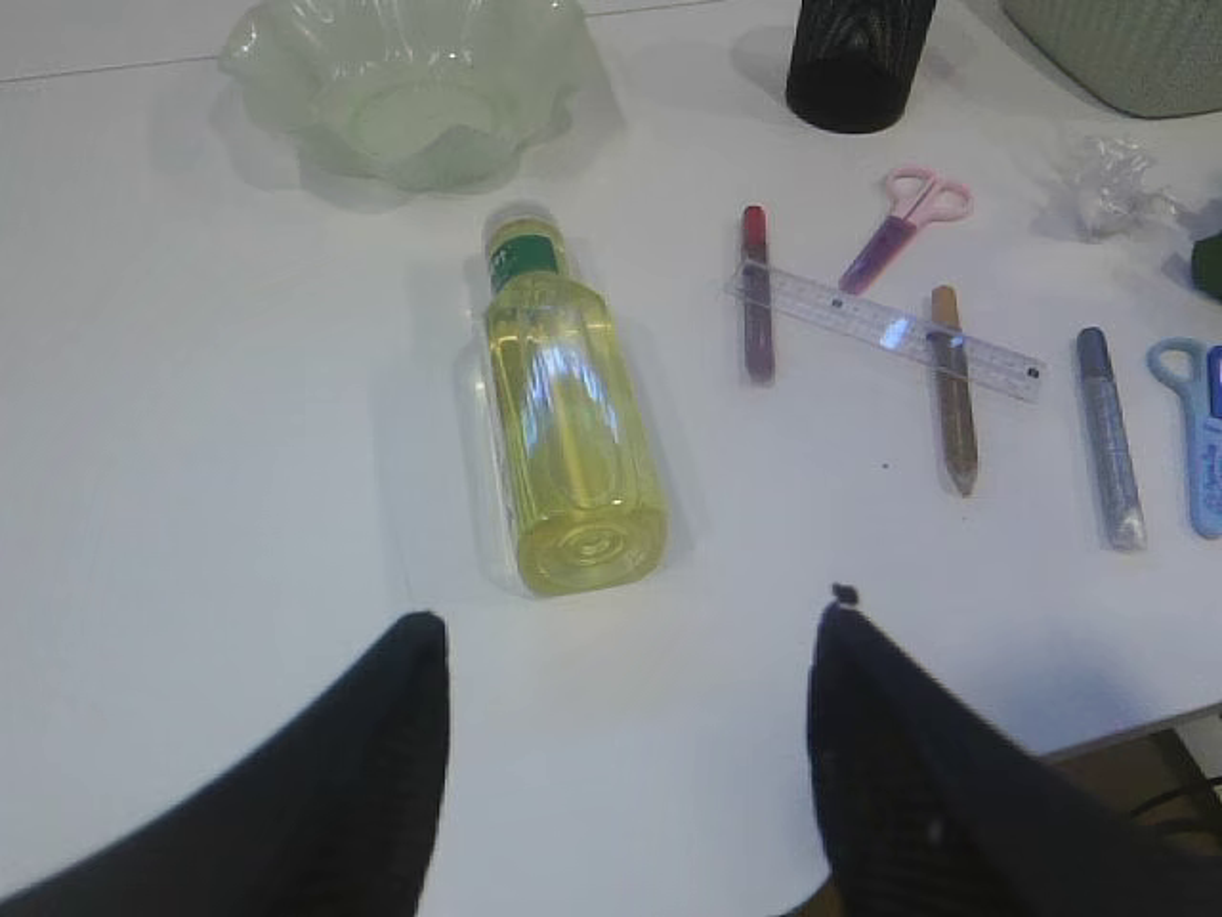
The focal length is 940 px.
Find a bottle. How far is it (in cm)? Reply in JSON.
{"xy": [587, 507], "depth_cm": 36.0}
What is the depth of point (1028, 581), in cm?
40.1
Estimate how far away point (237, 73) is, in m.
0.55
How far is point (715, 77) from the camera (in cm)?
64.7
